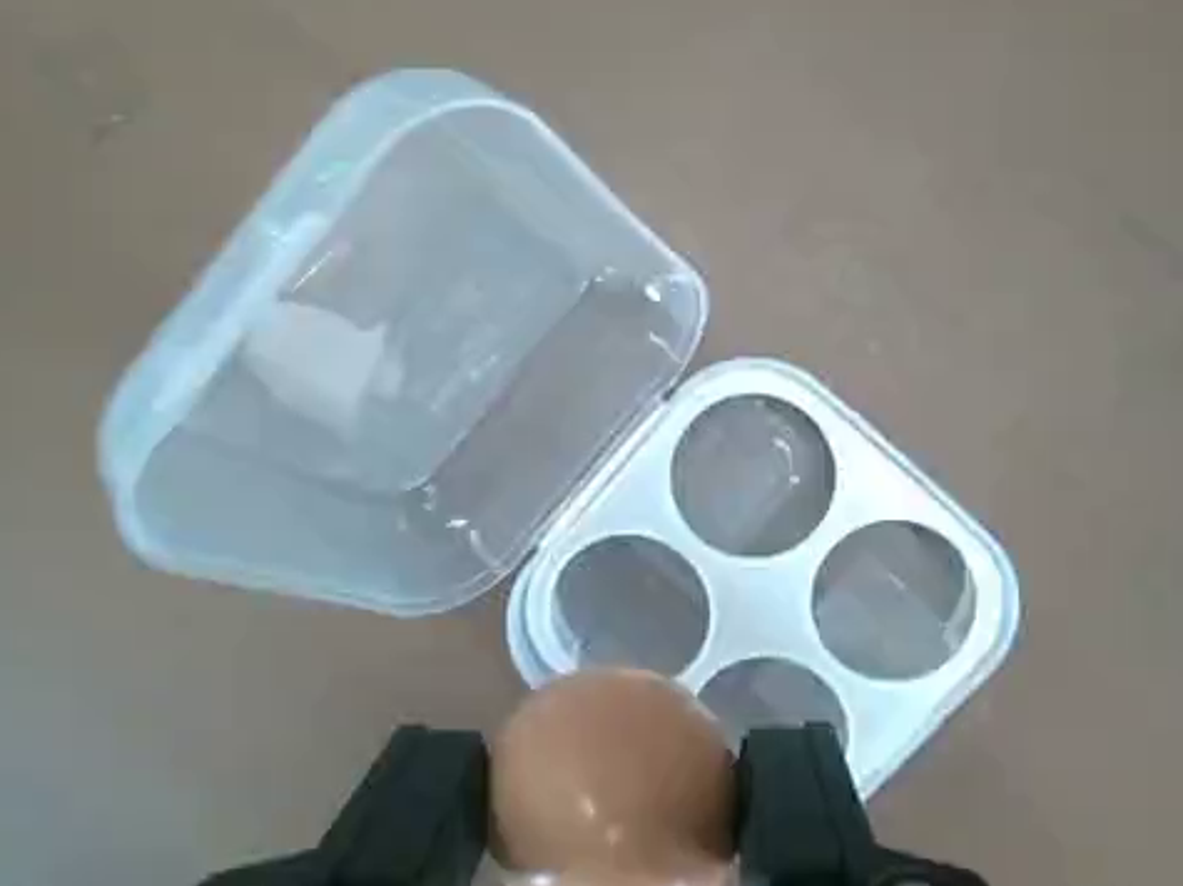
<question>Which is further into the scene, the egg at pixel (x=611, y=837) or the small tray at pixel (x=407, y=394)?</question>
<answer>The small tray.</answer>
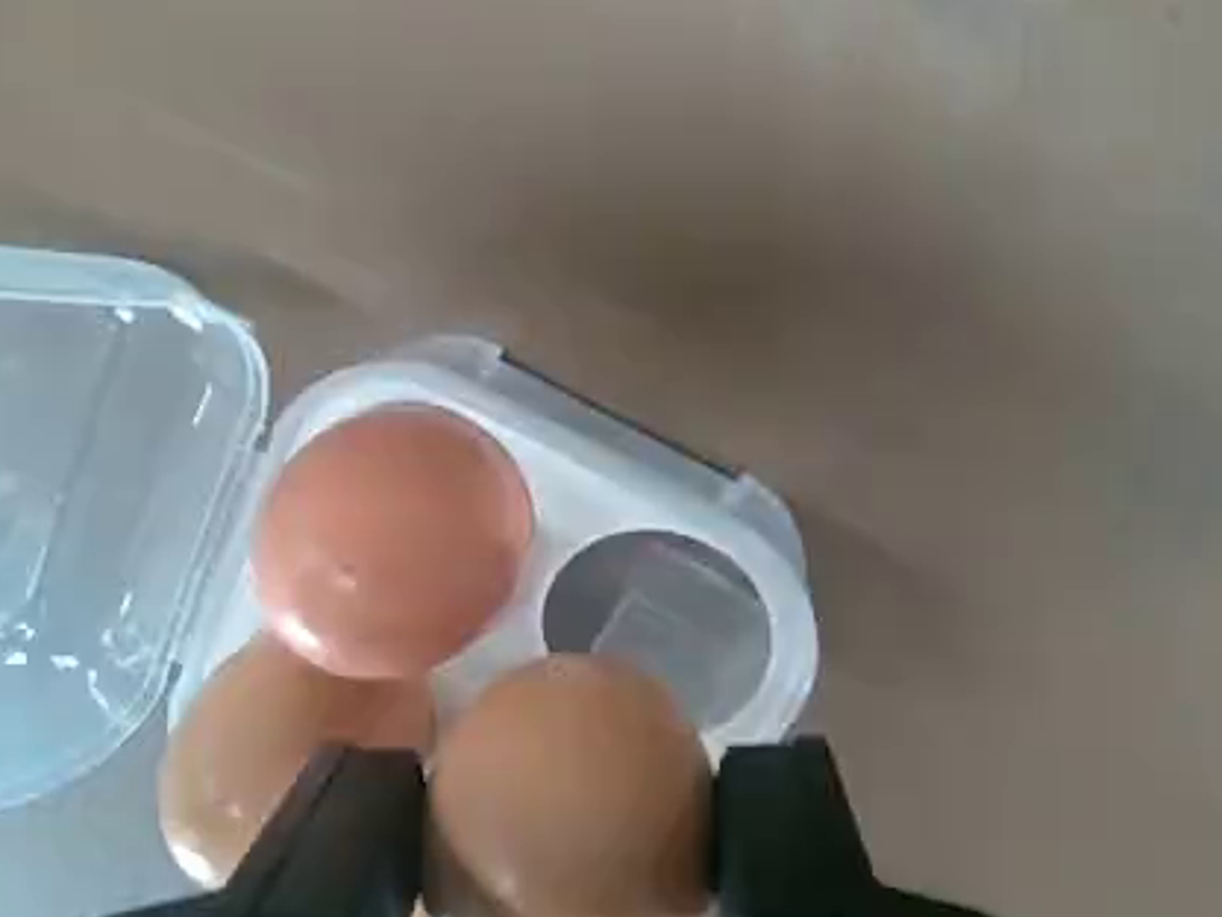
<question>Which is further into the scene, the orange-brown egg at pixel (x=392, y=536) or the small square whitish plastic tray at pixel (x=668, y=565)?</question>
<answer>The small square whitish plastic tray.</answer>
